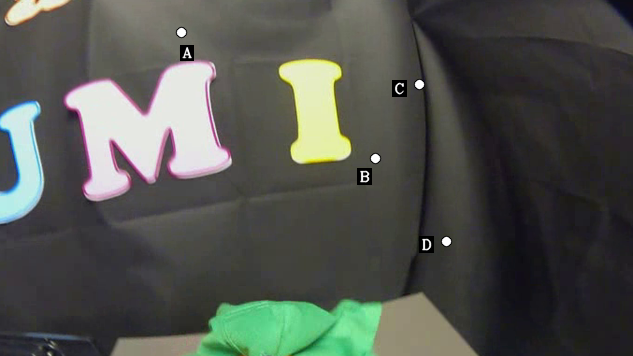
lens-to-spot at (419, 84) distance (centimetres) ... 86.0
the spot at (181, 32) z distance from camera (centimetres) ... 61.3
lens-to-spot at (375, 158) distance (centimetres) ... 82.2
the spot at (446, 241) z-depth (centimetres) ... 81.6
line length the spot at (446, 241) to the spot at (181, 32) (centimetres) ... 94.0
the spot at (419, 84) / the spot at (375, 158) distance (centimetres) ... 31.5
